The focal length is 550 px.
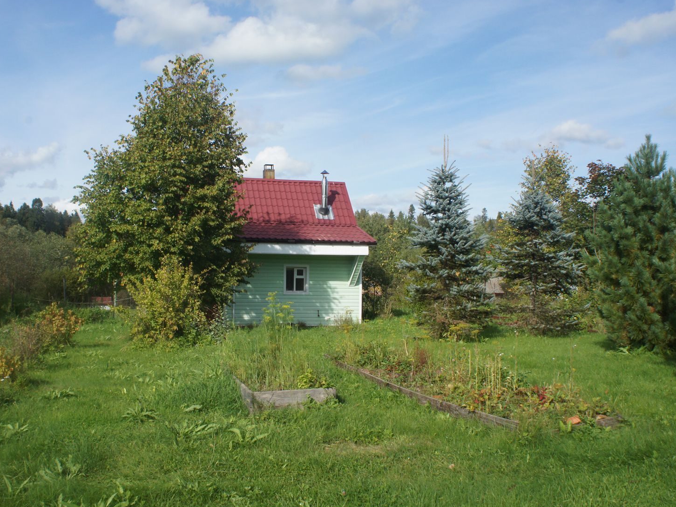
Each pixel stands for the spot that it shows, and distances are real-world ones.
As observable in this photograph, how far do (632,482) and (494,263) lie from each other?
1072 cm

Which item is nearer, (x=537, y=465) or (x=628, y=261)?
(x=537, y=465)

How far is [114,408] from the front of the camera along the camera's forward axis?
6.87 m

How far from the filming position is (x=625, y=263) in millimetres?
11022

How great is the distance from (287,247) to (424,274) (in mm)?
6353

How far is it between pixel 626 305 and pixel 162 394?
28.4 feet

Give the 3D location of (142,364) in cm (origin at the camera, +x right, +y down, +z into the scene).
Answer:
(-392, 222, 1072)

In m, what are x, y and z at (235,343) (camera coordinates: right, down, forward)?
(-1.75, 1.53, 9.21)

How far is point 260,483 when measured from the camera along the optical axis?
4632 millimetres

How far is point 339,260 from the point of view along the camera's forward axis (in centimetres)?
2049

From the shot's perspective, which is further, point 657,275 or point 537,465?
point 657,275

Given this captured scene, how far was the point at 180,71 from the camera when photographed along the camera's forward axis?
50.3ft

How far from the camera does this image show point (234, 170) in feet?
52.4

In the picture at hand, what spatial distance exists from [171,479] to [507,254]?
12.9 metres

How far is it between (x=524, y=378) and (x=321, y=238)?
1172cm

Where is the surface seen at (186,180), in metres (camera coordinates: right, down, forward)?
(-4.12, -1.99, 14.71)

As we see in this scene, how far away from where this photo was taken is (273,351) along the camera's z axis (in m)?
8.35

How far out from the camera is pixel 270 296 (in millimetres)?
10630

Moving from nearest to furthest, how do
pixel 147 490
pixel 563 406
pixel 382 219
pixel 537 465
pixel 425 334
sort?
pixel 147 490
pixel 537 465
pixel 563 406
pixel 425 334
pixel 382 219

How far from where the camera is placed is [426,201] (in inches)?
561

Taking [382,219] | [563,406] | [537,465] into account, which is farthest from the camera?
[382,219]

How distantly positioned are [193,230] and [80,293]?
757 inches
